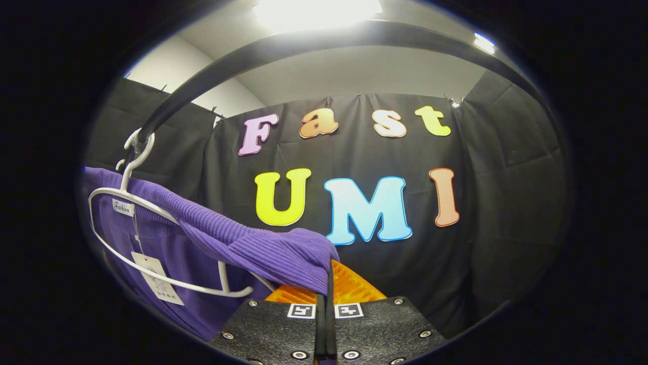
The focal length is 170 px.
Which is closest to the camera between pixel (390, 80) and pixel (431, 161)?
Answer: Pixel (431, 161), by the look of it.
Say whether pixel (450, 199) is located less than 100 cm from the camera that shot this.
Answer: Yep
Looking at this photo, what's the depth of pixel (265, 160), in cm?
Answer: 89.0 cm.
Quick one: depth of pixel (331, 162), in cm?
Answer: Pixel (331, 162) sits about 79.2 cm away.
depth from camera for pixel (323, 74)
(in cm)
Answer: 186.3 cm or so.
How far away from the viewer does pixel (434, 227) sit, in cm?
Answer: Roughly 58.6 cm.
